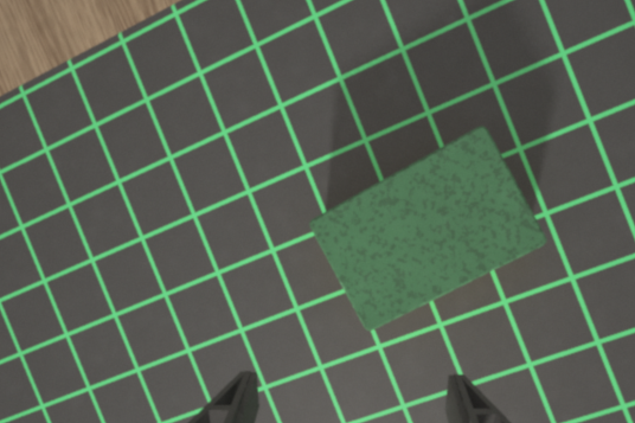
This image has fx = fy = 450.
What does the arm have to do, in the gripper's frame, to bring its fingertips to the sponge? You'd move 34 millimeters right, 21 millimeters up and 85 millimeters forward.
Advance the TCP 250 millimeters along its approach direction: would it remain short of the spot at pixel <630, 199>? no
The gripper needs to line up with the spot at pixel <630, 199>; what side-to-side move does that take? About 140 millimeters right.
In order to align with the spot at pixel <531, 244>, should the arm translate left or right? Right, judging by the image.
